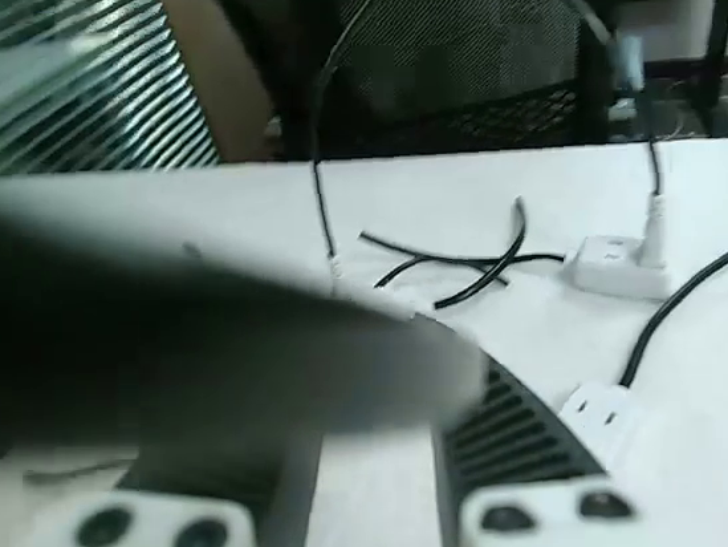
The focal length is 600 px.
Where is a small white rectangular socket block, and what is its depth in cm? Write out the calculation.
Pixel: (604, 266)
Endpoints: (618, 296), (623, 237)
Size in pixels = sqrt((623 - 618)^2 + (296 - 237)^2) = 59 px
Actual size: about 3.3 cm
Depth = focal length * actual size / size in pixels = 600 * 3.3 / 59 = 33.6 cm
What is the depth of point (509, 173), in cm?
44.2
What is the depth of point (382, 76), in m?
0.713
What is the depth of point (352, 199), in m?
0.454
